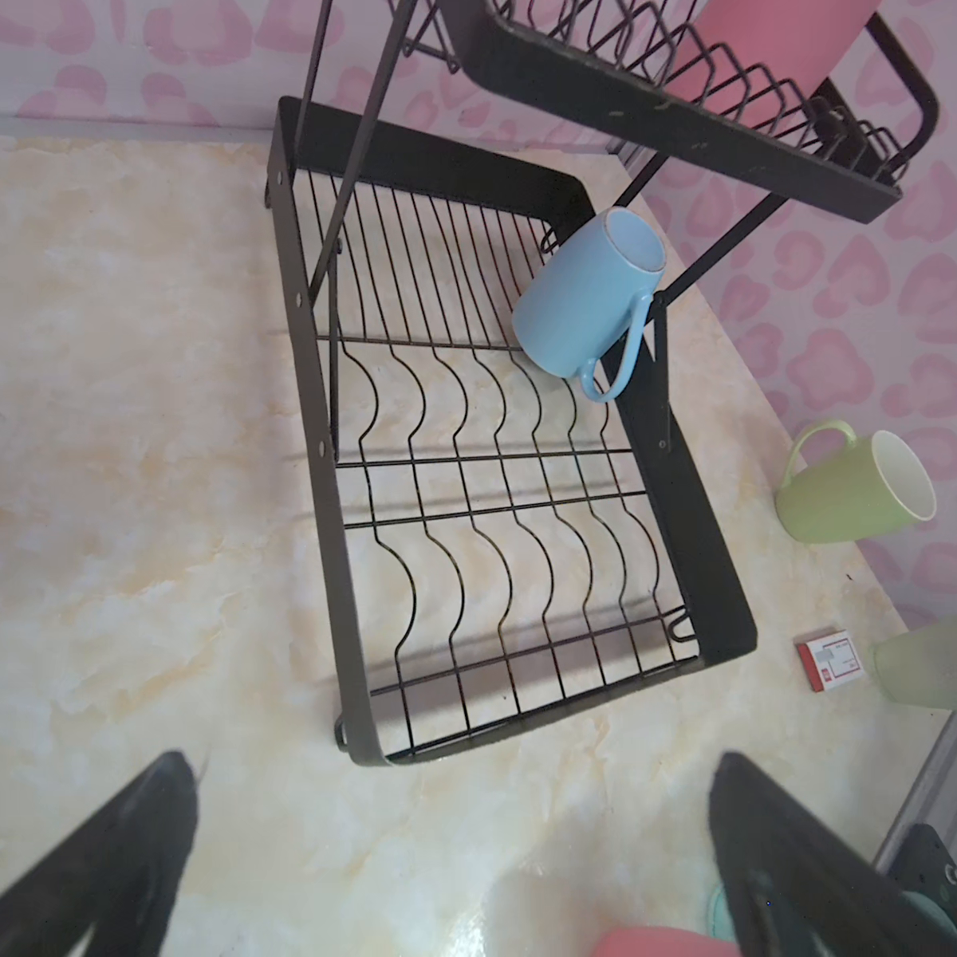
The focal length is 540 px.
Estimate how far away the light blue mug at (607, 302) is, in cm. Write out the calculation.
Physical span ≈ 8.5 cm
Edges: (547, 264), (644, 326)
Span in the image = √((644 - 547)² + (326 - 264)²) = 115 px
Distance = focal length · physical span / span in the image = 540 · 8.5 / 115 = 39.9 cm
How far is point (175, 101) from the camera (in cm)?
42.0
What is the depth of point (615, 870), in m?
0.34
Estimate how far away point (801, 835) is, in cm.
7.2
